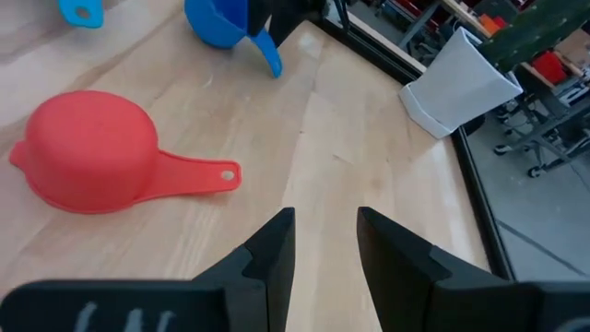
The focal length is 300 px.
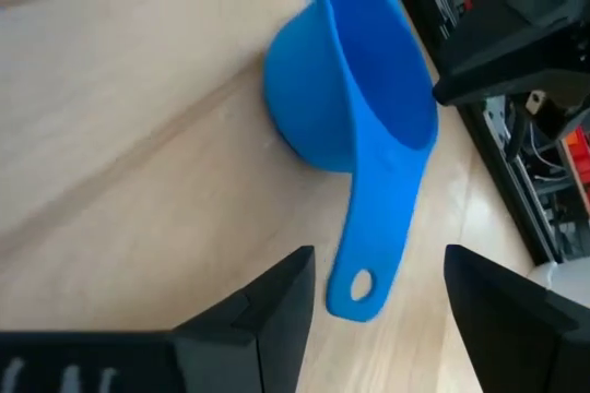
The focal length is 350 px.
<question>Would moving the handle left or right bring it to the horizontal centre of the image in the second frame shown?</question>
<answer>left</answer>
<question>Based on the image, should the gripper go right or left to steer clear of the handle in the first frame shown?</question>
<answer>right</answer>
